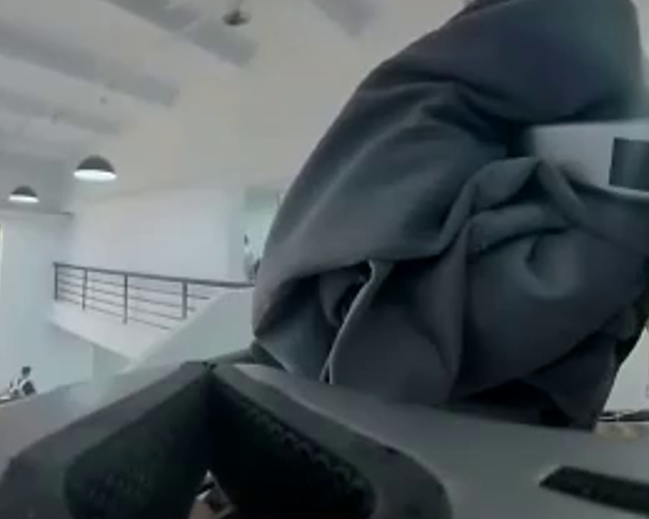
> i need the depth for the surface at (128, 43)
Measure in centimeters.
Approx. 344.1 cm
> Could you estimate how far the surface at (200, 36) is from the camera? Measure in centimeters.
Approx. 342.7 cm
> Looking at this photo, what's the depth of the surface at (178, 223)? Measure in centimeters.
Approx. 505.4 cm
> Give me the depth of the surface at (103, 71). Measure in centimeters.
Approx. 373.9 cm
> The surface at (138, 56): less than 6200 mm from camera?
Yep
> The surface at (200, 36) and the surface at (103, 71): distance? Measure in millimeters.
Approx. 1489 mm
